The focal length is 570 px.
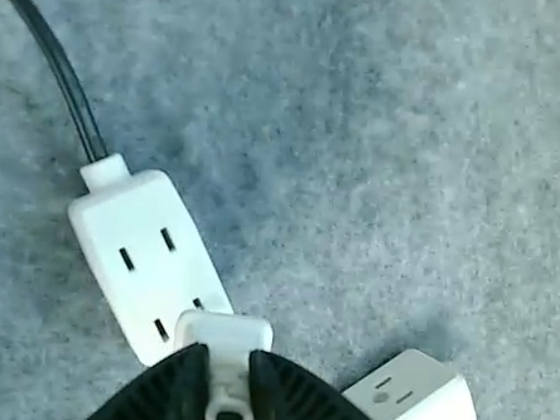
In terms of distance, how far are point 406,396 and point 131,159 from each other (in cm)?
10.9

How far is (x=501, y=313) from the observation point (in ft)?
0.719

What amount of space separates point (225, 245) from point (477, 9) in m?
0.123

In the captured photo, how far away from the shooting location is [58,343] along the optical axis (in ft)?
0.524

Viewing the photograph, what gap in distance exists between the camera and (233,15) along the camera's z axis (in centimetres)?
17.4

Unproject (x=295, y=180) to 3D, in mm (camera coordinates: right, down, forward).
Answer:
(5, -9, 184)

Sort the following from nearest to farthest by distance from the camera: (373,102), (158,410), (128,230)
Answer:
(158,410) → (128,230) → (373,102)

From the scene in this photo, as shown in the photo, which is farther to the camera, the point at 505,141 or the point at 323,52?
the point at 505,141

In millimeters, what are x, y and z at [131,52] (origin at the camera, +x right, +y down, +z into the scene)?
(-41, -44, 162)

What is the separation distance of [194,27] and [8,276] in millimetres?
88

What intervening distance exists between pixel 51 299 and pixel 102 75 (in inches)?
2.52

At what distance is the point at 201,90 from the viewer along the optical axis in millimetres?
171

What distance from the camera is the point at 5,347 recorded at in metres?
0.155

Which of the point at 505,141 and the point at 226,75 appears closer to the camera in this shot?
the point at 226,75

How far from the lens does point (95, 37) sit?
0.158 m

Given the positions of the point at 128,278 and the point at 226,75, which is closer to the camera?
the point at 128,278

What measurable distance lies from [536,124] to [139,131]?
149 millimetres

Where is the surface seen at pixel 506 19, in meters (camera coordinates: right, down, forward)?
(0.082, -0.069, 0.213)

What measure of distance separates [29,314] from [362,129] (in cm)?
11.8

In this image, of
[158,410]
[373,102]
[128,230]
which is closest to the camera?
[158,410]

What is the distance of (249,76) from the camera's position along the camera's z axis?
0.580 ft

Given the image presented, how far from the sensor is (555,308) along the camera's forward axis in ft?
0.753

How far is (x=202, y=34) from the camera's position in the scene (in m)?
0.170
